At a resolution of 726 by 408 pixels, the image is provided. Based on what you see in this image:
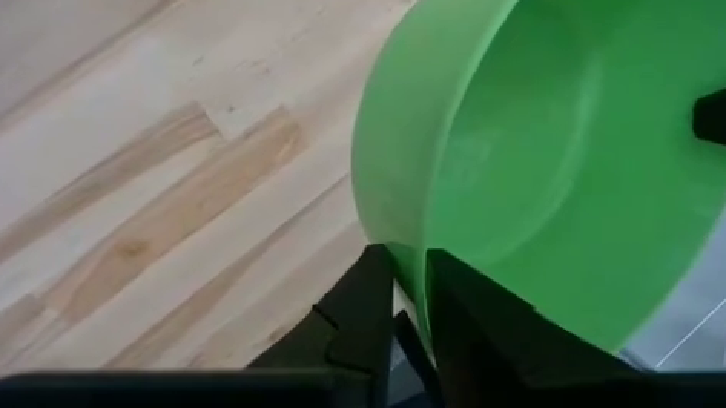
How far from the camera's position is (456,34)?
9.6cm

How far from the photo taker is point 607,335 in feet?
0.513

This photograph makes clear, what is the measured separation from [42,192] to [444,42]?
0.305m

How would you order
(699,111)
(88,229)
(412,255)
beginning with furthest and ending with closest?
(88,229) > (699,111) > (412,255)

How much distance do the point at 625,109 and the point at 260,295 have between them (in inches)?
13.37

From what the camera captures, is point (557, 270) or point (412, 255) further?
point (557, 270)

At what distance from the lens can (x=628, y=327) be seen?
0.157m

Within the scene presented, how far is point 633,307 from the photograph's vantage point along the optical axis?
16.1 cm

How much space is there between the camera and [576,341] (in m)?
0.066

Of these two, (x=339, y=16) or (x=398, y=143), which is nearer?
(x=398, y=143)

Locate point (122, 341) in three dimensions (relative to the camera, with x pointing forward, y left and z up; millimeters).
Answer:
(386, 186, -106)

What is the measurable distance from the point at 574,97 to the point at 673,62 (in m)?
0.032

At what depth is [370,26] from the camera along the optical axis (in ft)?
1.244

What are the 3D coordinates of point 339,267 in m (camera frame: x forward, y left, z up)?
(0.473, 0.022, -0.060)

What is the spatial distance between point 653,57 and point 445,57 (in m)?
0.104

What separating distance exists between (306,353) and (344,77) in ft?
1.131

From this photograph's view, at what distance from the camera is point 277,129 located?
1.236 ft

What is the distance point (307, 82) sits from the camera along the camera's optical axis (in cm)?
37.2

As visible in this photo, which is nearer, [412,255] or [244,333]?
[412,255]

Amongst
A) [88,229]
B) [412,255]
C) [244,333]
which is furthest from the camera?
[244,333]

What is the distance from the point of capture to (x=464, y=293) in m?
0.082

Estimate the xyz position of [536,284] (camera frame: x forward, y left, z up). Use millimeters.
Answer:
(173, -60, -28)

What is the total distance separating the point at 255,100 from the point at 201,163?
0.196 ft
